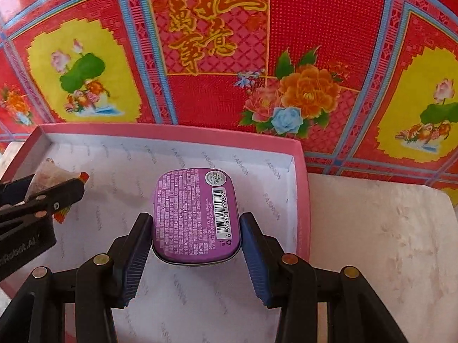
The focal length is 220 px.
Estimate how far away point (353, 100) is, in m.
0.11
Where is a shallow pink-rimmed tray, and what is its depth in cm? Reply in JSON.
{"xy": [197, 325], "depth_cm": 10.7}
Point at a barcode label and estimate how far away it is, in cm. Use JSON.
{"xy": [223, 230], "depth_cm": 10.8}
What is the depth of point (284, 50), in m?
0.10
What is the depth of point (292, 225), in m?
0.13
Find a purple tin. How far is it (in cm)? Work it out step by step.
Position in the image: (195, 211)
Edge pixels: (153, 216), (238, 216)
Size in pixels = 238 - 153 = 85 px
Real size ≈ 4.6 cm
Distance = focal length × real size / size in pixels = 220 × 4.6 / 85 = 11.9 cm
